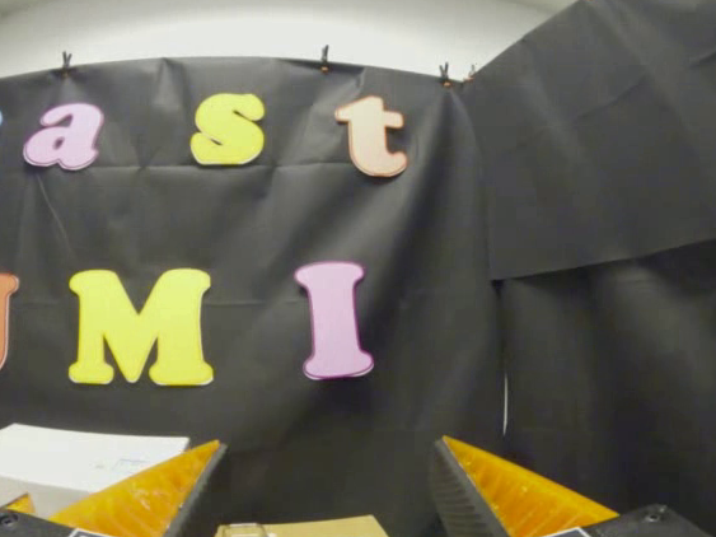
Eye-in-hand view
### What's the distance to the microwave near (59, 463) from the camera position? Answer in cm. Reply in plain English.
Close to 45.0 centimeters.

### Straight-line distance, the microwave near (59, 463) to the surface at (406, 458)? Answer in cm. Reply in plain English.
That's roughly 79.7 centimeters.

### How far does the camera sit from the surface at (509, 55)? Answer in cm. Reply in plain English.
I'd estimate 95.1 centimeters.

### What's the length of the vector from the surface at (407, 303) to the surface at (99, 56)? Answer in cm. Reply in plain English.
121.7 centimeters or so.

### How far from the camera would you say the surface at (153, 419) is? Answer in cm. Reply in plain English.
The surface at (153, 419) sits about 77.0 centimeters away.

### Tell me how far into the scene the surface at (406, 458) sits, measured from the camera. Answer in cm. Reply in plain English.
93.1 centimeters, roughly.

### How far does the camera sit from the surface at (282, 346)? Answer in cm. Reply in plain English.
88.8 centimeters or so.

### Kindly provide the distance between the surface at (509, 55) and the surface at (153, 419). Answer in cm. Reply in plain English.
Just about 140.1 centimeters.

